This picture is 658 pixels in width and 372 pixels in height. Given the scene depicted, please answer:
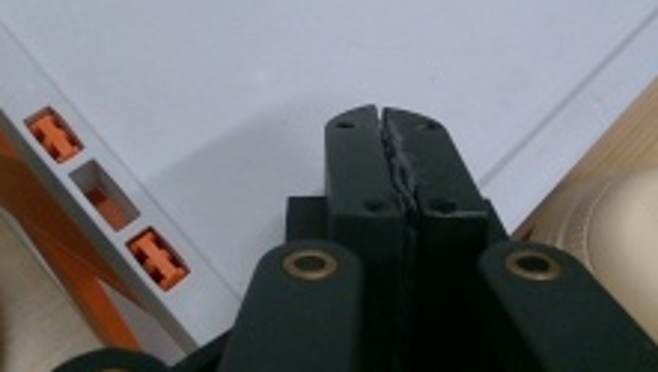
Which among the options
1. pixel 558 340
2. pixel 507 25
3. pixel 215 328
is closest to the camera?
pixel 558 340

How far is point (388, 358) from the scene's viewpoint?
8.2 cm

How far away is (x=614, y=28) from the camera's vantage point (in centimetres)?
14.4

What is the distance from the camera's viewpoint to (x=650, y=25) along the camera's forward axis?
0.146 m

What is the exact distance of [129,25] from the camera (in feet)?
0.380

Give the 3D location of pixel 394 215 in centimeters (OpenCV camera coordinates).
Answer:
(0.8, 0.3, 7.7)

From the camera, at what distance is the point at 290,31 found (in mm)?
124

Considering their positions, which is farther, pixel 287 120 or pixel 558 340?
pixel 287 120

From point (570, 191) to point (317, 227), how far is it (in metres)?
0.241

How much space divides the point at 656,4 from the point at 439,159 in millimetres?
94

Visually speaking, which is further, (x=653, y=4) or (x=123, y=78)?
(x=653, y=4)

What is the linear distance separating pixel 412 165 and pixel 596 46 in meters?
0.076

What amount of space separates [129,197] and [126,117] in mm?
16

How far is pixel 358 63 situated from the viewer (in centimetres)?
12.5

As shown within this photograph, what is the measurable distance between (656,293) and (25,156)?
0.742ft

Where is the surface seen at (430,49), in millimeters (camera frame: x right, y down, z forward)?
(20, -28, 130)

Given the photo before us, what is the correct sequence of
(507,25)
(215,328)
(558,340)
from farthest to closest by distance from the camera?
(507,25) → (215,328) → (558,340)

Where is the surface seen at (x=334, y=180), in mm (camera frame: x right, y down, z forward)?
(1, -1, 84)

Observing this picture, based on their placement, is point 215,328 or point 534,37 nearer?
point 215,328

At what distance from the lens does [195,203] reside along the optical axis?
4.15 inches

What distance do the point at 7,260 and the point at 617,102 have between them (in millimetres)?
229

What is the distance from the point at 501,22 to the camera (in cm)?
13.7

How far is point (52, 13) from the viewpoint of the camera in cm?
11.3
